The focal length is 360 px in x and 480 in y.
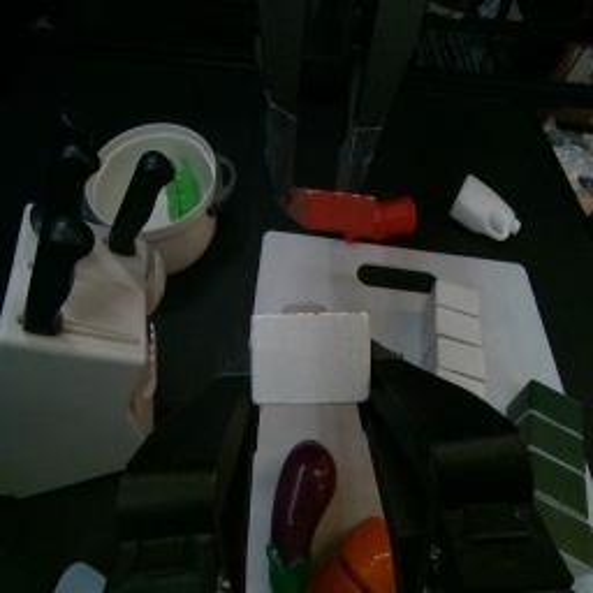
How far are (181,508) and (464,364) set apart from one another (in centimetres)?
26.5

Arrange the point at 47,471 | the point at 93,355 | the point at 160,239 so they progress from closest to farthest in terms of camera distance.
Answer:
the point at 93,355
the point at 47,471
the point at 160,239

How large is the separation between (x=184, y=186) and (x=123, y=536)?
33.5 cm

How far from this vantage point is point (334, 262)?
385 millimetres

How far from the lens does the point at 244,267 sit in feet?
1.236

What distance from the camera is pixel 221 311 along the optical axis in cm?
35.0

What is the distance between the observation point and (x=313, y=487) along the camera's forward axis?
0.761 ft

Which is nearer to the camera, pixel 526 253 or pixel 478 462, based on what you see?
pixel 478 462

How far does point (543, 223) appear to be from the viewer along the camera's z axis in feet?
1.435

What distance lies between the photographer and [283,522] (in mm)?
226

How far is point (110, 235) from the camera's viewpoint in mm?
217

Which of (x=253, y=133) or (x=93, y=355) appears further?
(x=253, y=133)

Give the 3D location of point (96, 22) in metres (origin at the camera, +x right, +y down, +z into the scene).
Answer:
(-0.331, -0.342, 0.590)

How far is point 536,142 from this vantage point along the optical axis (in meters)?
0.516

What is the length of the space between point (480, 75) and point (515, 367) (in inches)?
16.13

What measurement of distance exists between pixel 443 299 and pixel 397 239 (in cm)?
10.8

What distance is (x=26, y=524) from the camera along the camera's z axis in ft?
0.799

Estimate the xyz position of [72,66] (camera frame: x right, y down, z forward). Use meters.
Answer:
(-0.338, -0.263, 0.540)

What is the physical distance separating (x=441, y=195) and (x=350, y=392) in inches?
15.65

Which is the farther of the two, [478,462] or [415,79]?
[415,79]

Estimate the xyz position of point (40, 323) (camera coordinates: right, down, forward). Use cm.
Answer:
(-11.9, 0.8, 16.6)

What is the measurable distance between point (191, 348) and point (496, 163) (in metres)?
0.435

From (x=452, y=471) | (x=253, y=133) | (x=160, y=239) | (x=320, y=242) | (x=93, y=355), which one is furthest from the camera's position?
(x=253, y=133)
